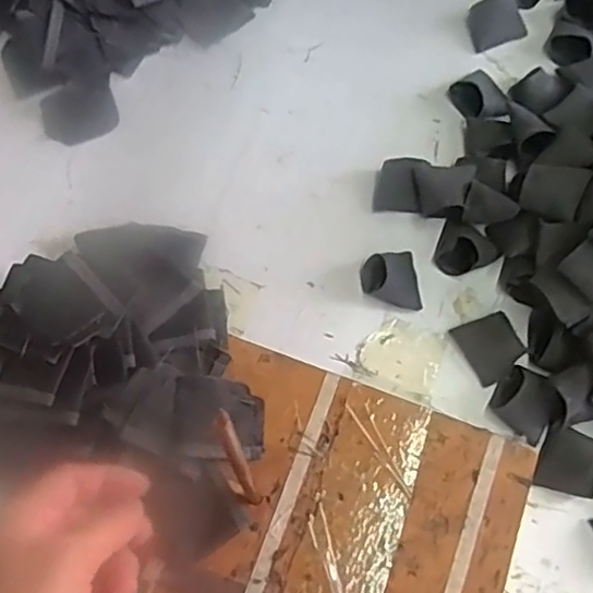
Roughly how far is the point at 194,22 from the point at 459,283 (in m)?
0.29

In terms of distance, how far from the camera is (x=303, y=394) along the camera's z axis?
1.354ft

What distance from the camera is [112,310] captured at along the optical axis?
394 millimetres

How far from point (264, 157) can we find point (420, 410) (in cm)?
21.6

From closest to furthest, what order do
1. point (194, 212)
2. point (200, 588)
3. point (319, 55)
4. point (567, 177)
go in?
1. point (200, 588)
2. point (567, 177)
3. point (194, 212)
4. point (319, 55)

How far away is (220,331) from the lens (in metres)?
0.42

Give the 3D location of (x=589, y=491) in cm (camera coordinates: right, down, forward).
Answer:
(18.0, 12.0, 40.3)

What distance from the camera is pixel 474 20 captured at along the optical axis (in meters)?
0.52

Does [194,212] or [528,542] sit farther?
[194,212]

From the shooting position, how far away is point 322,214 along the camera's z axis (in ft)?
1.55

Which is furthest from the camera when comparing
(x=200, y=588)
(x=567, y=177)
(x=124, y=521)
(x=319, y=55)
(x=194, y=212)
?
(x=319, y=55)

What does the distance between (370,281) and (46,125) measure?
267 millimetres

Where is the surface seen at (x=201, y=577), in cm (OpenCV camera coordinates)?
(-5.5, 16.1, 37.4)

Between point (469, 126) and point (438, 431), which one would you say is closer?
point (438, 431)

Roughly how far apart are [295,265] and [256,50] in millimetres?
186

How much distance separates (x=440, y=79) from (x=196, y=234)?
0.751ft

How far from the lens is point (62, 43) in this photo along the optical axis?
0.48 metres

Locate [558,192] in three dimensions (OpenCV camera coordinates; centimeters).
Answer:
(16.5, -6.6, 41.5)

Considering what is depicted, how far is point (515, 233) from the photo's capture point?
44.4 centimetres

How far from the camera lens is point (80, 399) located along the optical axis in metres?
0.38

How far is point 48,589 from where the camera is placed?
261 mm

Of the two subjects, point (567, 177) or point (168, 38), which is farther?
point (168, 38)

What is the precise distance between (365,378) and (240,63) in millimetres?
267
